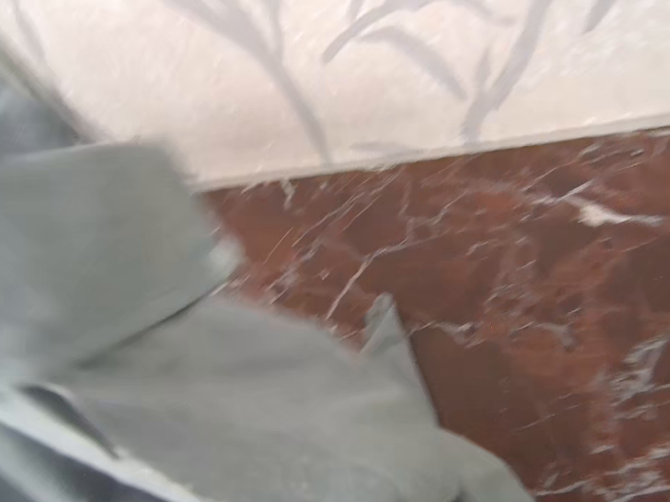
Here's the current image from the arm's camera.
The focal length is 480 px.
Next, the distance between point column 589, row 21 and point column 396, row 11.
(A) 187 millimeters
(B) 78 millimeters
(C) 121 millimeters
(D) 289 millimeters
A
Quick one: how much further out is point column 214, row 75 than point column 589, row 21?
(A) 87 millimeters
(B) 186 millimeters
B
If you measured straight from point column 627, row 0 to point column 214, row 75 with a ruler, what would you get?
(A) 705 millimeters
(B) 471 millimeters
B
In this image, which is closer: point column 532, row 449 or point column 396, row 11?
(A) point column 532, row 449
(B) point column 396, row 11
A
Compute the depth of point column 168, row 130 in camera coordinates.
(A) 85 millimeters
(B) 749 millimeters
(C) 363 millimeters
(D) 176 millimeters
B
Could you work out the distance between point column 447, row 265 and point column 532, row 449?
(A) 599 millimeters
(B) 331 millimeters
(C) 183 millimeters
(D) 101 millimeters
C
